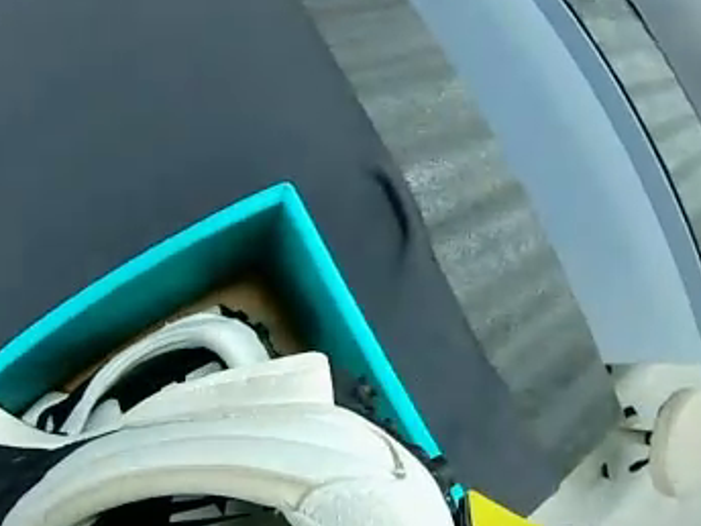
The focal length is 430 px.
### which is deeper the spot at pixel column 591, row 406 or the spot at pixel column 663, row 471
Of the spot at pixel column 591, row 406 and the spot at pixel column 663, row 471, the one with the larger depth is the spot at pixel column 663, row 471.

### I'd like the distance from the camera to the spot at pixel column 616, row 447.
The range from the camera to the spot at pixel column 616, row 447 is 1.273 meters.

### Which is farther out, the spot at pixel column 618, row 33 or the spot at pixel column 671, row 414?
Of the spot at pixel column 618, row 33 and the spot at pixel column 671, row 414, the one with the larger depth is the spot at pixel column 671, row 414.

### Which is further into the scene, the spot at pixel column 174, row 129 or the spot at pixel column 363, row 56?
Measured from the camera, the farther of the spot at pixel column 174, row 129 and the spot at pixel column 363, row 56 is the spot at pixel column 363, row 56.

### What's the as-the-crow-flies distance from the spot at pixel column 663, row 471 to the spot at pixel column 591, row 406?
The real-world distance between the spot at pixel column 663, row 471 and the spot at pixel column 591, row 406 is approximately 0.768 meters.

